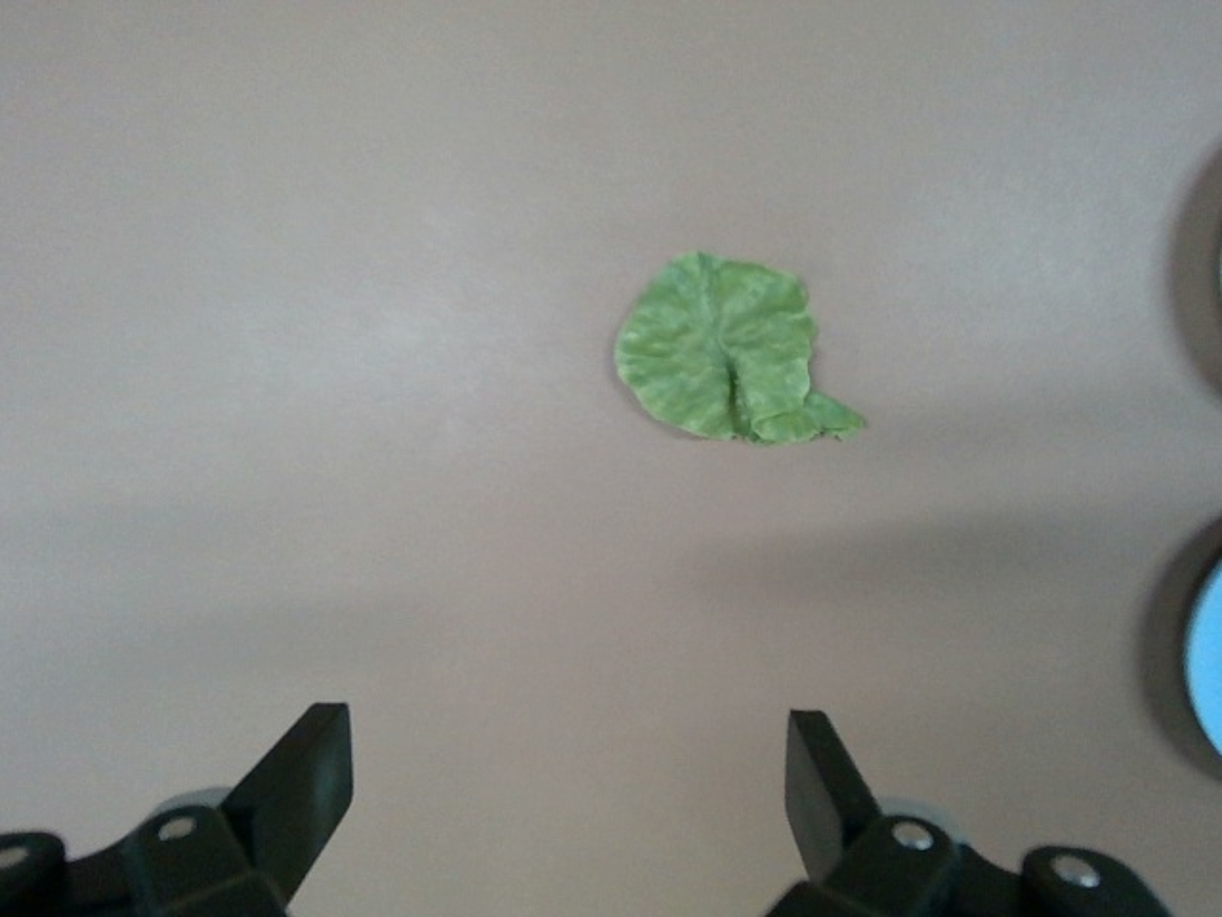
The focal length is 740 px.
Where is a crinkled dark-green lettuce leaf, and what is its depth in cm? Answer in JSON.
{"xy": [715, 342], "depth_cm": 42.8}
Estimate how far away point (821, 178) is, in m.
0.416
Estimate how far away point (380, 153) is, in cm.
43.1
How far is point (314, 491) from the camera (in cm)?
46.0
